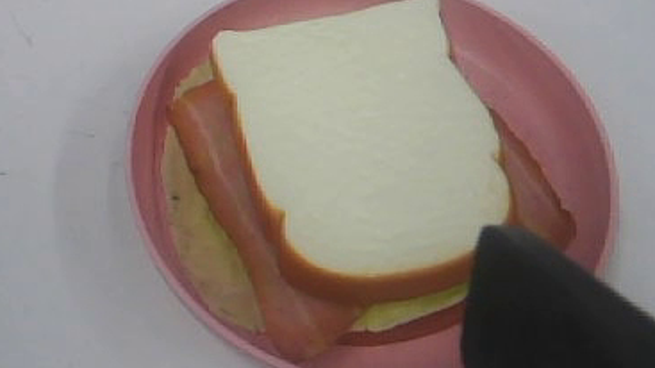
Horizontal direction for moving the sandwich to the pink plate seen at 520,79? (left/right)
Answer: right
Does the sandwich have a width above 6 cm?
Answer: yes
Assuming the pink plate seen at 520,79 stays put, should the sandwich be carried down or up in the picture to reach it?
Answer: up
